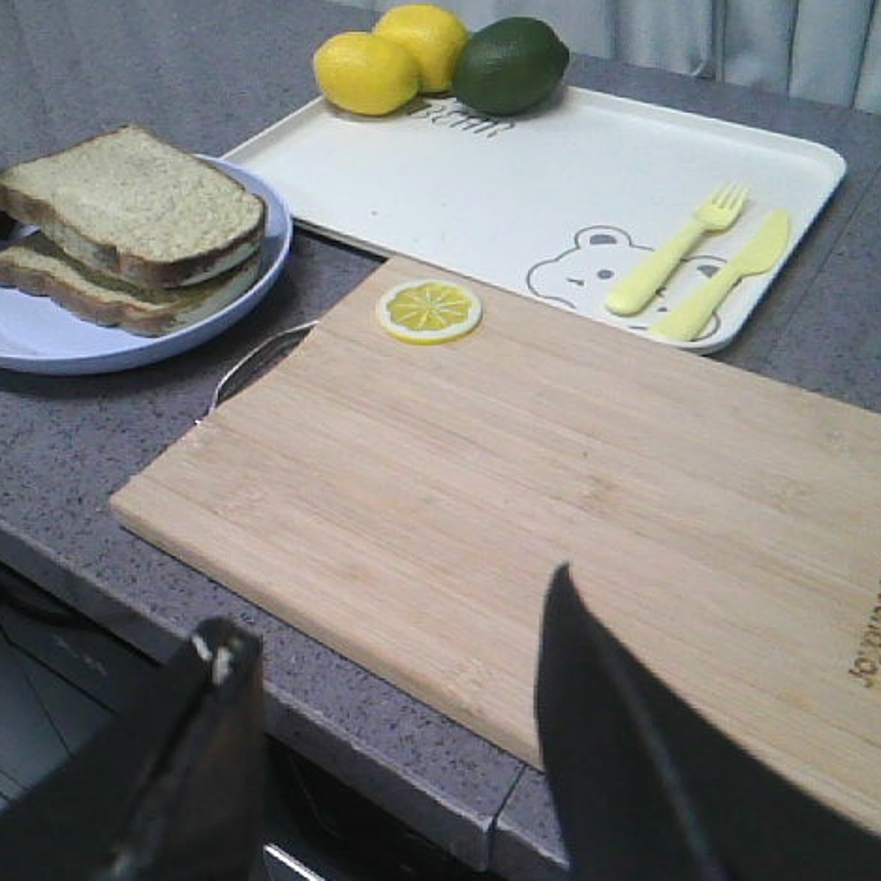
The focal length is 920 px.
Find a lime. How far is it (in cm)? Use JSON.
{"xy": [513, 62], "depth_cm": 67.7}
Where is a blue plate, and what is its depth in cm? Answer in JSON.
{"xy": [12, 329], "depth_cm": 54.2}
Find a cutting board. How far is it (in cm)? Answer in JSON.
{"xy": [771, 536], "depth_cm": 38.9}
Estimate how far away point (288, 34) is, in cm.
87.1
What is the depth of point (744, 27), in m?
0.72
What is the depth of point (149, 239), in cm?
51.3
